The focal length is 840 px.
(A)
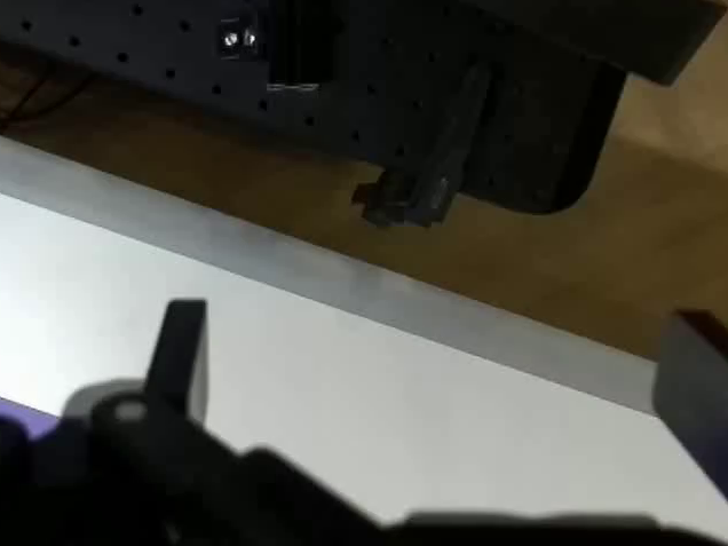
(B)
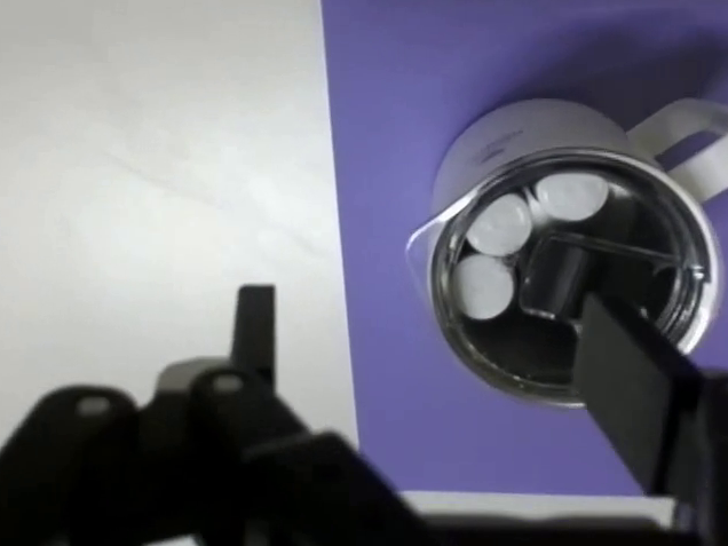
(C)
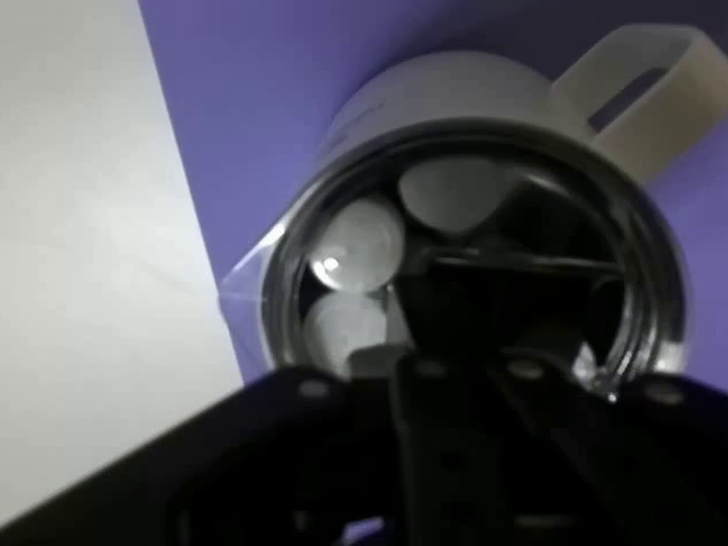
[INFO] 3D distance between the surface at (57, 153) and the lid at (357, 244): 5.6 in
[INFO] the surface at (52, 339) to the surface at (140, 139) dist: 3.4 in
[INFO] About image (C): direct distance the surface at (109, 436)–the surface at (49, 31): 6.0 in
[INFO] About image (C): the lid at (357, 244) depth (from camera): 7.2 in
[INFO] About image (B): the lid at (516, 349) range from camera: 11.3 in
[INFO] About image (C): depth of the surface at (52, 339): 11.9 in
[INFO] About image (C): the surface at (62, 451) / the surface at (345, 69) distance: 7.3 in
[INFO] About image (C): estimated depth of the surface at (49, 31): 10.2 in
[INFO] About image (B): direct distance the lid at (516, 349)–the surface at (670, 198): 2.7 in
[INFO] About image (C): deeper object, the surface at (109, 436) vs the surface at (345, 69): the surface at (109, 436)
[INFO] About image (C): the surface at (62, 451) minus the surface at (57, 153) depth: 1.8 in
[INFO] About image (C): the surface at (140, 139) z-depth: 10.7 in
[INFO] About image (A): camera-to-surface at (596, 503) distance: 24.0 in
